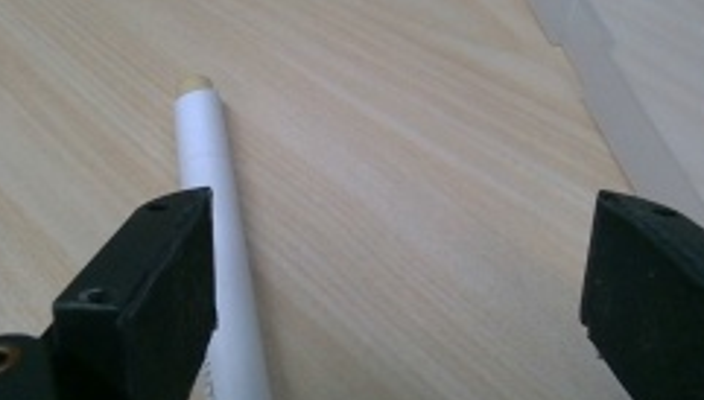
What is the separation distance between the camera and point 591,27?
0.196 meters

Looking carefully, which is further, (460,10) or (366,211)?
(460,10)

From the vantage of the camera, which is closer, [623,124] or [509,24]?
[623,124]

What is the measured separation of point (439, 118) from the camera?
0.571ft

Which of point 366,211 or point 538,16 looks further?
point 538,16

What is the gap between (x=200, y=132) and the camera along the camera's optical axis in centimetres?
15.6

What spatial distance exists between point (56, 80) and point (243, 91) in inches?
2.13

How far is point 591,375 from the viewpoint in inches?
5.31

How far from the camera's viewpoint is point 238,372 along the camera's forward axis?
0.124 m

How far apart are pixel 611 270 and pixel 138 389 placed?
0.066m

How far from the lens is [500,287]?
0.479ft

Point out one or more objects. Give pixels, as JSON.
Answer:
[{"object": "white pen", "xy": [223, 272]}]

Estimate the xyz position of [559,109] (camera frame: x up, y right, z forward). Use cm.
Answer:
(2.5, 5.7, 17.7)

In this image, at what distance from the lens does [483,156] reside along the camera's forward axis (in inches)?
6.57

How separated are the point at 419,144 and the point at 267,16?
6.7cm

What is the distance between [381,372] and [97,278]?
77mm

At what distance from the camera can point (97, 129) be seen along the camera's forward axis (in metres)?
0.169

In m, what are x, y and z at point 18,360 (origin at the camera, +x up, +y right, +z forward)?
(-0.016, -0.033, 0.063)
